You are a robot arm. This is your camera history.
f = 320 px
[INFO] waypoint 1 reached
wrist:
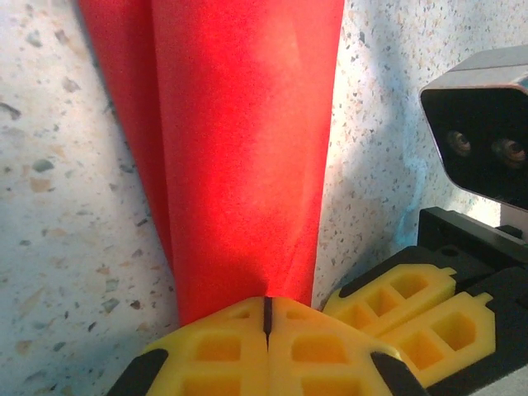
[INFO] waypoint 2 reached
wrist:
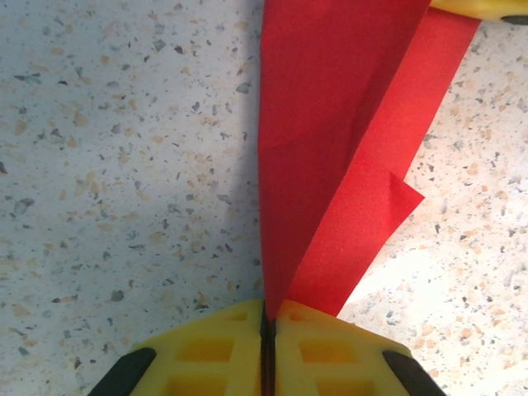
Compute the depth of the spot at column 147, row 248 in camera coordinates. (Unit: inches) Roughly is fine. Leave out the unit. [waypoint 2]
4
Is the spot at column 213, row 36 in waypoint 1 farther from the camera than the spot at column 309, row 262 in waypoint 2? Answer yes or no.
No.
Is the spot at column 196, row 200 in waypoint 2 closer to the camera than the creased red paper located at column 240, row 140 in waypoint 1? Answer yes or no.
No.
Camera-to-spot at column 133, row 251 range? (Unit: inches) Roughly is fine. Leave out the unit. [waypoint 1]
3
